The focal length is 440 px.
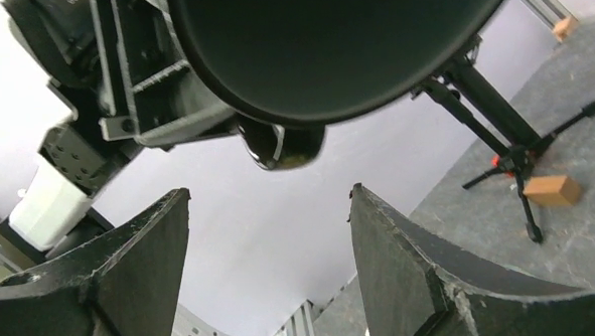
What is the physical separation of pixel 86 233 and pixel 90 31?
1.011 ft

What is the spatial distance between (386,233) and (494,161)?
55.8 cm

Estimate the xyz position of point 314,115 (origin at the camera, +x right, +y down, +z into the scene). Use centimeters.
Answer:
(0.4, -1.3, 11.0)

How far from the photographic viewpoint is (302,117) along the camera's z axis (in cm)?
10.8

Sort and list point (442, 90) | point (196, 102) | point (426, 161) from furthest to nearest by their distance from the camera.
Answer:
point (426, 161), point (442, 90), point (196, 102)

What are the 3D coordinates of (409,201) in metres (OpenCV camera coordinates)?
(0.217, 0.064, 0.864)

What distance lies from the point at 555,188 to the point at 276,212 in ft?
1.592

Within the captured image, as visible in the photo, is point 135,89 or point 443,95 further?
point 443,95

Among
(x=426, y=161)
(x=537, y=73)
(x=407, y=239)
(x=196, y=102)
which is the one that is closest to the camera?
(x=407, y=239)

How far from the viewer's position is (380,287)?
0.363ft

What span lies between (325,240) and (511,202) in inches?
14.81

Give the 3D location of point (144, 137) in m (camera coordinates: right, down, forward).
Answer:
(-0.065, -0.013, 0.181)

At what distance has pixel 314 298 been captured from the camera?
889 mm

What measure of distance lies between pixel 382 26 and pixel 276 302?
820mm

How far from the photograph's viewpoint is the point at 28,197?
0.407 m

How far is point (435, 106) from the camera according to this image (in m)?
0.835

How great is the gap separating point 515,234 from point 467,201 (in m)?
0.136

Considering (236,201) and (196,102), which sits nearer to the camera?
(196,102)

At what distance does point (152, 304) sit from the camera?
4.06 inches

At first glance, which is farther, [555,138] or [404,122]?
[404,122]

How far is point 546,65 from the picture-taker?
752mm

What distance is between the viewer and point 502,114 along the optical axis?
0.594 metres

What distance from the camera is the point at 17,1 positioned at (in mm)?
241
